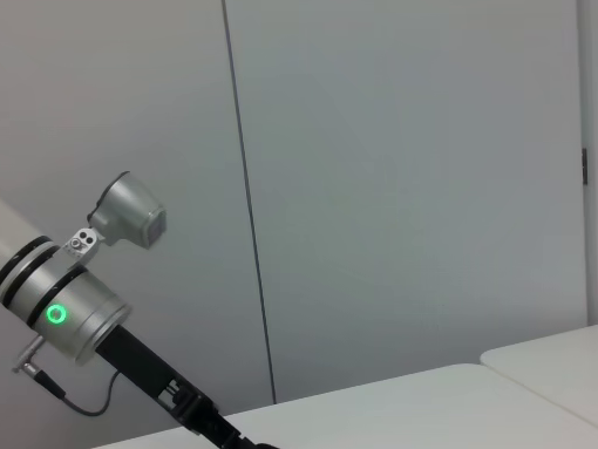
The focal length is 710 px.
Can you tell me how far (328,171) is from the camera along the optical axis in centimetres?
83.6

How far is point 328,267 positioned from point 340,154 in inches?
5.50

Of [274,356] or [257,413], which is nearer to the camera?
[257,413]

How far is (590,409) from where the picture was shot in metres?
0.633

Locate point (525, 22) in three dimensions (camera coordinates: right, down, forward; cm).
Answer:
(25.1, -22.3, 79.3)

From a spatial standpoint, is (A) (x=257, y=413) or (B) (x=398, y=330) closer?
(A) (x=257, y=413)

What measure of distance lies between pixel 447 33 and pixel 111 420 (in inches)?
24.17

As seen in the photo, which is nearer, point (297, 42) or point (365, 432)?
point (365, 432)

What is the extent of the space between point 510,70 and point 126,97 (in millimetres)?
436

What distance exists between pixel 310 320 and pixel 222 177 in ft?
0.680

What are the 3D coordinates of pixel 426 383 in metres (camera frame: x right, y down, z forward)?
(0.131, 0.165, 0.731)

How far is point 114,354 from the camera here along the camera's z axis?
1.568 feet

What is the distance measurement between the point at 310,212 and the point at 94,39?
1.020 feet

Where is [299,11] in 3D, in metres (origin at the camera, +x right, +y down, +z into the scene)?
(0.001, -0.235, 0.792)

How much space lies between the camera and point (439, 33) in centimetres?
79.4

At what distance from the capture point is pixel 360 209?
0.843 metres

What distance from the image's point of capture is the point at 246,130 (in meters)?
0.830

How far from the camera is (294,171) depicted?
83.9 cm

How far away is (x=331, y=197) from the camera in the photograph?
0.843 metres

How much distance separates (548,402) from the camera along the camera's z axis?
65.7cm

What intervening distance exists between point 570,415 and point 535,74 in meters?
0.383
